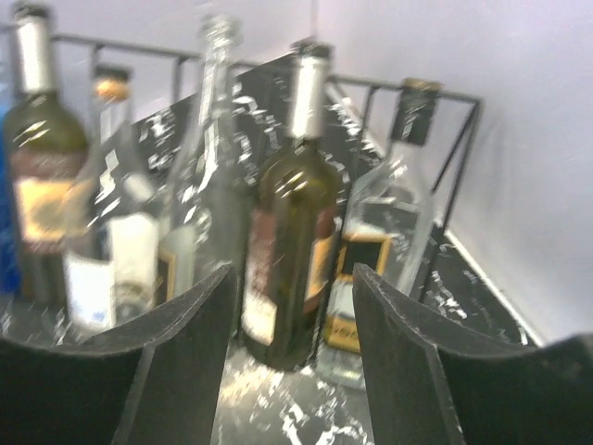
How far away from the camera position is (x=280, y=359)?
34.8 centimetres

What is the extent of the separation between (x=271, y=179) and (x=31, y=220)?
0.241 metres

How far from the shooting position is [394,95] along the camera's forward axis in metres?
0.460

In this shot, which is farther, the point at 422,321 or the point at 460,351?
the point at 422,321

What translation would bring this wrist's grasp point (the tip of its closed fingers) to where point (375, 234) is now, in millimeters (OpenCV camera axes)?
(63, -14, 136)

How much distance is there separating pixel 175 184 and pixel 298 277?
0.444 ft

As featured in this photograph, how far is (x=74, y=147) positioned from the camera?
1.117ft

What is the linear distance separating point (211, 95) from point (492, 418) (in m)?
0.289

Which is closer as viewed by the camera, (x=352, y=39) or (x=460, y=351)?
(x=460, y=351)

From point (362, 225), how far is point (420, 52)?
219 mm

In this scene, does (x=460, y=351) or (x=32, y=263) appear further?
(x=32, y=263)

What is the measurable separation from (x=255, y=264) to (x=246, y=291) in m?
0.035

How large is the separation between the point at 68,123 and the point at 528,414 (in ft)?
1.312

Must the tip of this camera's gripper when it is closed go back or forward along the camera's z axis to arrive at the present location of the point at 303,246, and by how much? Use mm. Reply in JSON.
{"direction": "forward", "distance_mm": 154}

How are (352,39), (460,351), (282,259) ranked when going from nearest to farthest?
(460,351) < (282,259) < (352,39)

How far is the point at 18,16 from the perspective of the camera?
30.3cm

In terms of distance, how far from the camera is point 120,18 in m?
0.437

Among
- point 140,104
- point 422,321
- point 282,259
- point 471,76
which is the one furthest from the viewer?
point 140,104

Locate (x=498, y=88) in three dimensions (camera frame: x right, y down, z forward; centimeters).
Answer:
(17.2, -11.8, 30.7)

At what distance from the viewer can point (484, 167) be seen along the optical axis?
0.370m

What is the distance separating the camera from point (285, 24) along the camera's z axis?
0.563m

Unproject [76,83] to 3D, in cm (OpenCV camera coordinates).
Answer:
(-28.6, -18.5, 46.6)

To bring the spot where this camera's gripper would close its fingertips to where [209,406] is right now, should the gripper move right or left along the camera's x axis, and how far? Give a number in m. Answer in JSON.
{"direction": "left", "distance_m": 0.025}

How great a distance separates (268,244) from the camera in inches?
11.98

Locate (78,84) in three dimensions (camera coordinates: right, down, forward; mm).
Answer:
(-285, -184, 469)

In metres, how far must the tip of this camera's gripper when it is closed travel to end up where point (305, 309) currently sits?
0.188

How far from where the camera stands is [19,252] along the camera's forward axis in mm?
361
